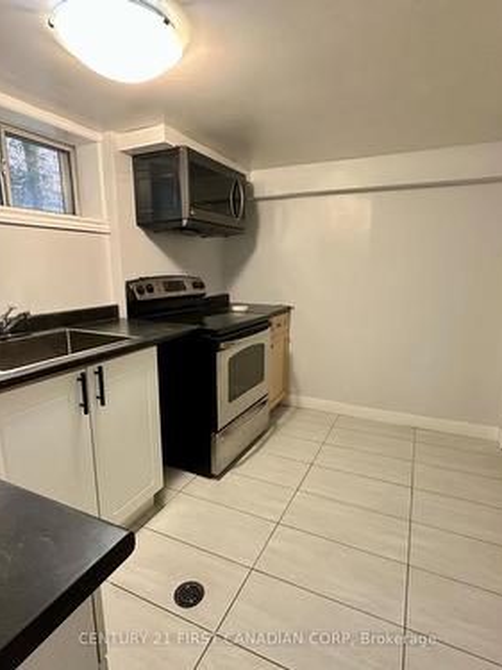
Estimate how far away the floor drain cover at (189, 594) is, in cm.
143.1
